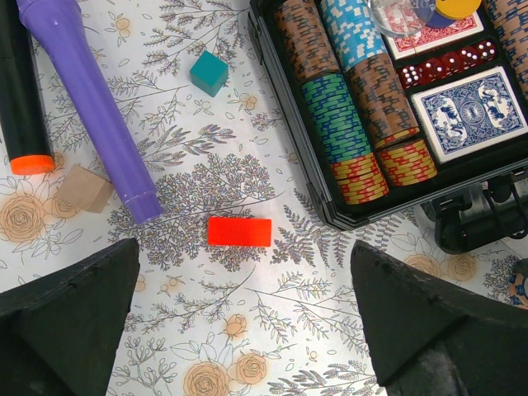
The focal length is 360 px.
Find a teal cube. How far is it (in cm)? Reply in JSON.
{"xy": [209, 70], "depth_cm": 30.9}
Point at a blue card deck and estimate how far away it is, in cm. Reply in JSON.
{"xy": [472, 117], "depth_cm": 31.1}
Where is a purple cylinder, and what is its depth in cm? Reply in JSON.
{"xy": [51, 16], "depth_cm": 28.9}
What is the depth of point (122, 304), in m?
0.130
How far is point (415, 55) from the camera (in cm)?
31.9
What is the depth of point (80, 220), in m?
0.316
